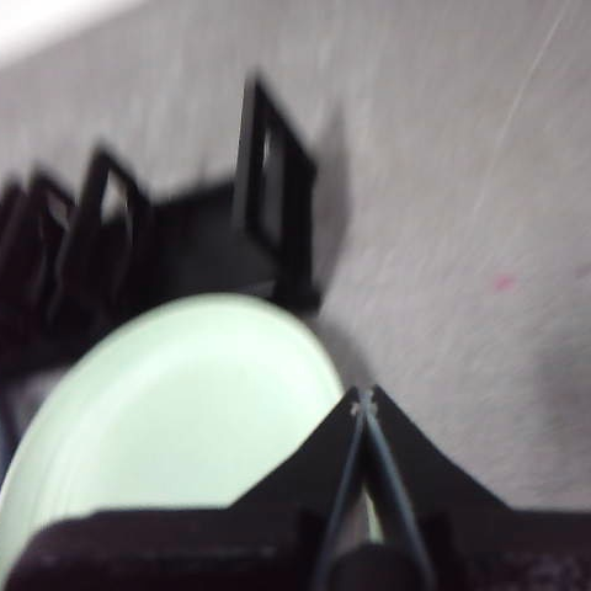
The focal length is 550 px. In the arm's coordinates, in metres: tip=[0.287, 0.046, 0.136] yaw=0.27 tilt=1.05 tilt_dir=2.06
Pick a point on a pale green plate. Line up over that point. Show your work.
Pale green plate: pixel (192, 400)
Where the gripper would land: (469, 527)
Offset right in the picture ≈ -0.150 m
Offset up in the picture ≈ 0.079 m
Picture right, in the arm's axes = (cos(yaw), sin(yaw)) = (cos(0.27), sin(0.27)) = (0.964, 0.267)
Picture up, in the arm's axes = (-sin(yaw), cos(yaw)) = (-0.267, 0.964)
Move = offset right · picture right + offset up · picture up = -0.150 · (0.964, 0.267) + 0.079 · (-0.267, 0.964) = (-0.166, 0.036) m
Goal = tip + move = (0.287, 0.046) + (-0.166, 0.036) = (0.121, 0.082) m
Distance to move = √((-0.166)² + 0.036²) = 0.170 m
Lined up already (within 0.02 m)? 0.170 ≥ 0.02, so no
